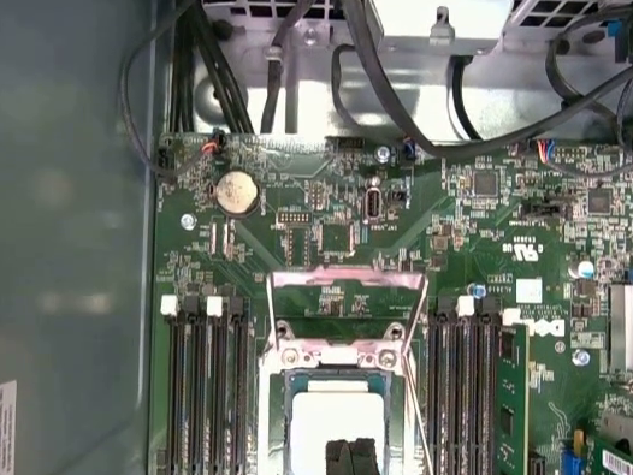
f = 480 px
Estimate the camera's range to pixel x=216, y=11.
248 millimetres.
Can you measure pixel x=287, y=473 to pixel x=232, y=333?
72 millimetres.
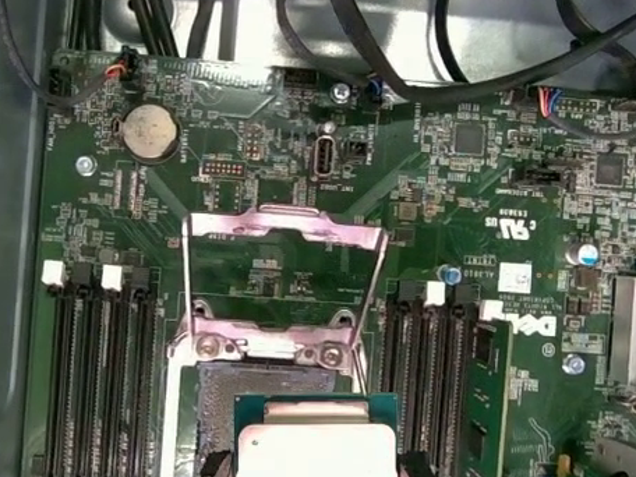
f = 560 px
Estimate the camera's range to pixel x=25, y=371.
202 millimetres.
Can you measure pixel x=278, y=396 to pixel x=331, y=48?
146 millimetres.
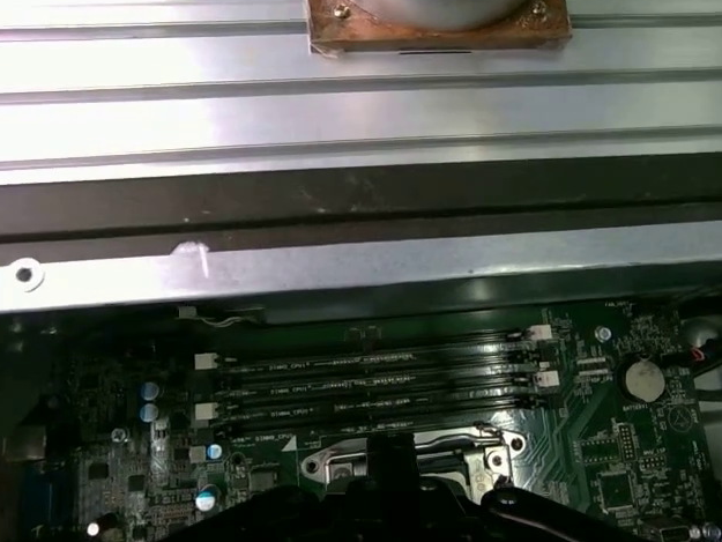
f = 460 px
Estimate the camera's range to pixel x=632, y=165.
75 millimetres.
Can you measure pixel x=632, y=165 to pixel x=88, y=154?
257 millimetres.
